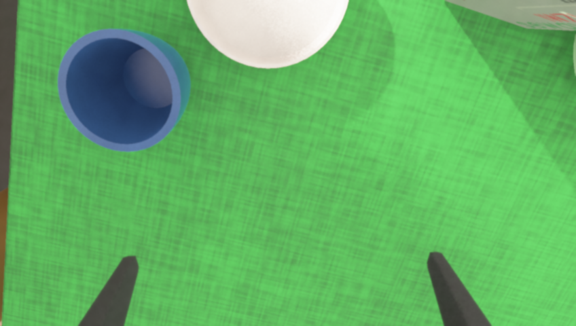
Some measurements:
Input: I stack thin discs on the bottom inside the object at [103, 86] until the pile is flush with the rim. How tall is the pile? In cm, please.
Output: 4.0
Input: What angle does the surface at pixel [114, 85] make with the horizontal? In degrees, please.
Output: 75
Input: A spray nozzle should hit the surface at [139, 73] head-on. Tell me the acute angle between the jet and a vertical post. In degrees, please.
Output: 0
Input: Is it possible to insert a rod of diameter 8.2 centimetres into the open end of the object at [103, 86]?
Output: nope
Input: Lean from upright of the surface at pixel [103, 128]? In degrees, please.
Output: 3
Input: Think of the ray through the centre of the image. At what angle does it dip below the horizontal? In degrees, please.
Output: 71
